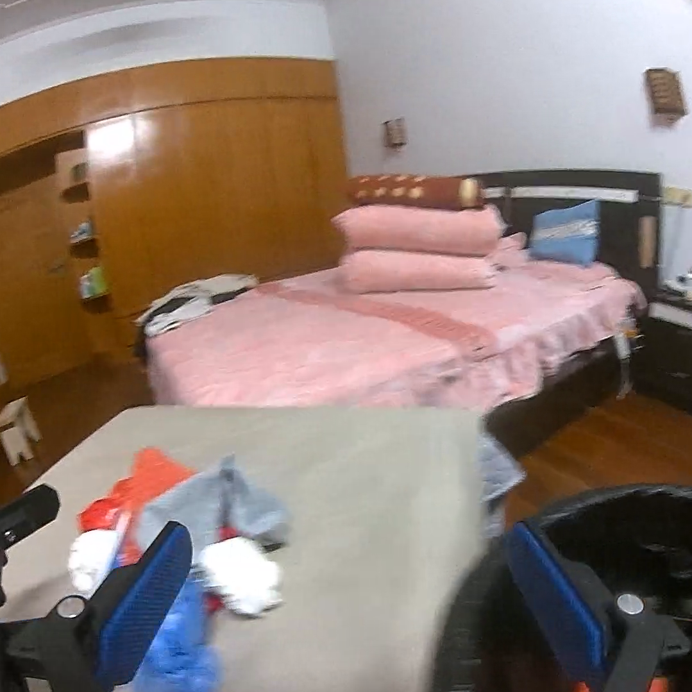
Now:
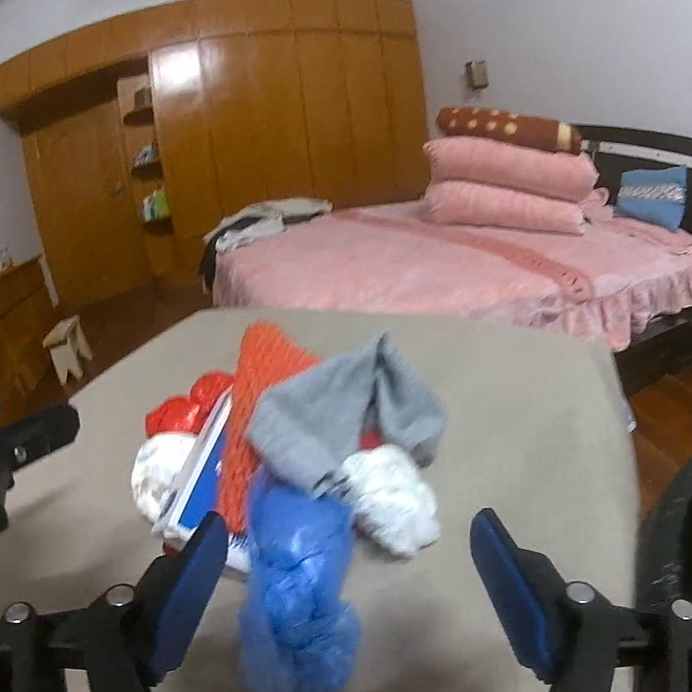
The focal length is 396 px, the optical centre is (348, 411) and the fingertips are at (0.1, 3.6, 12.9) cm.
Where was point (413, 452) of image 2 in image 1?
[261, 539]
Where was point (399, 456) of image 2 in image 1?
[246, 544]
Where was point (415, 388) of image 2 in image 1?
[256, 494]
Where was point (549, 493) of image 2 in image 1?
[376, 564]
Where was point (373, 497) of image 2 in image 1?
[222, 575]
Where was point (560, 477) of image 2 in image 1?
[389, 549]
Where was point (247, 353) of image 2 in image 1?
[137, 472]
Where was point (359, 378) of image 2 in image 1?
[214, 489]
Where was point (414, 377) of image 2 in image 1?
[255, 485]
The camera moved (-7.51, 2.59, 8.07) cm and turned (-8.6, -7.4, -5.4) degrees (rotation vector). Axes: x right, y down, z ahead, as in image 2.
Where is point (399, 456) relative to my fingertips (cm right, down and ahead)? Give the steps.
Match in image 1: (246, 544)
Lens distortion: too large to triangulate
Depth by eye ≈ 20.8 cm
Right of the camera = (x - centre x) · depth / focal length = (399 - 348) · 20.8 / 396 = 2.7 cm
Down from the camera = (y - centre y) · depth / focal length = (456 - 411) · 20.8 / 396 = 2.4 cm
Offset = (right, down, depth) - fingertips = (2.7, 2.4, 20.8) - (0.1, 3.6, 12.9) = (2.6, -1.2, 7.9) cm
Between the fingers? no
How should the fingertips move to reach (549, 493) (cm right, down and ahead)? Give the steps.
Match in image 1: (376, 564)
Lens distortion: too large to triangulate
Depth by eye ≈ 22.1 cm
Right of the camera ≈ 12.5 cm
Down from the camera ≈ 5.2 cm
Offset = (right, down, depth) - fingertips = (12.5, 5.2, 22.1) - (0.1, 3.6, 12.9) = (12.4, 1.6, 9.2) cm
Between the fingers? no
